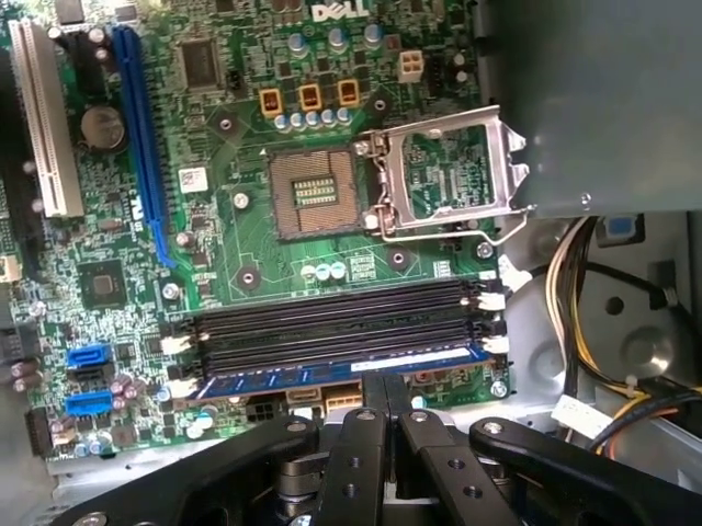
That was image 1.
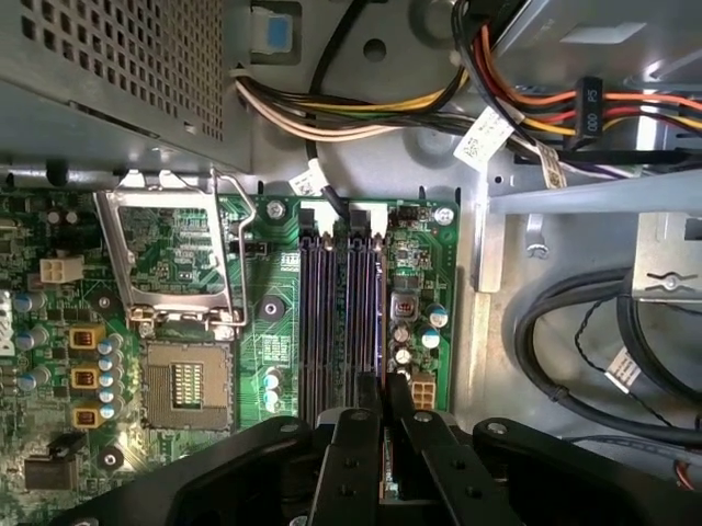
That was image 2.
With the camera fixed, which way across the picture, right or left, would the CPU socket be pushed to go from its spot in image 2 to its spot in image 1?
Right
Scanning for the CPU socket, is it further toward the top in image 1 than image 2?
Yes
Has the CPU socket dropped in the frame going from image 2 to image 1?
No
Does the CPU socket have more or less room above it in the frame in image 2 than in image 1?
More
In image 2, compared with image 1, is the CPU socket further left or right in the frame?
Left
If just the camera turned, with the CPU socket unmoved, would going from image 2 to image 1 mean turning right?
No
